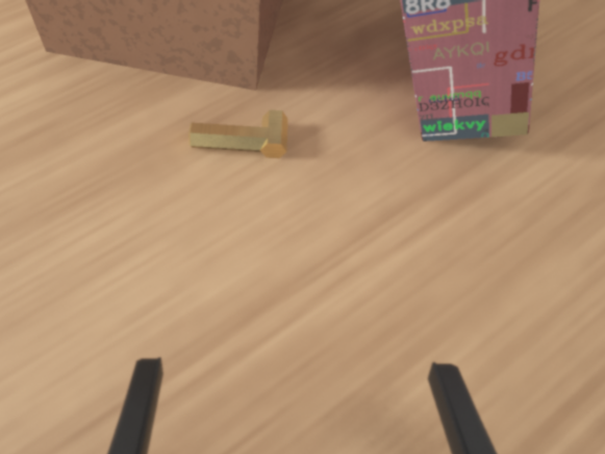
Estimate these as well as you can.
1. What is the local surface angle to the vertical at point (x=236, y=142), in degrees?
30°
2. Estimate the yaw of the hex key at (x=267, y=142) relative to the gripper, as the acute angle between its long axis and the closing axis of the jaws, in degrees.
3°
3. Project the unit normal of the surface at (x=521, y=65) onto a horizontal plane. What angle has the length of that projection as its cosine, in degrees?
0°
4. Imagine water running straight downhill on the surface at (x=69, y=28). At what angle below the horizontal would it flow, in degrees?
90°
